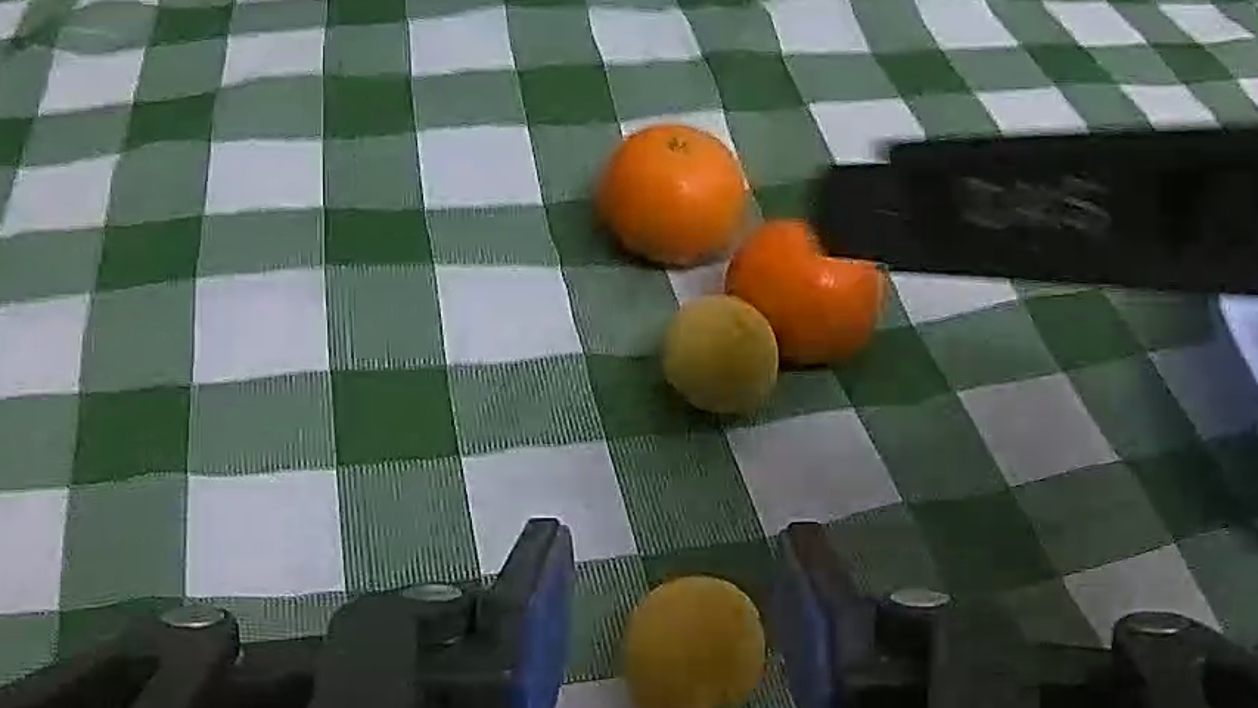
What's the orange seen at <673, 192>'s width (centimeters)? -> 3.8 centimeters.
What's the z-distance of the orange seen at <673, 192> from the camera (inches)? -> 11.0 inches.
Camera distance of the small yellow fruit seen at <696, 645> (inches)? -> 7.3 inches.
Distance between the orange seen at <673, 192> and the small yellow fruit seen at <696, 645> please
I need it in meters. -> 0.129 meters.
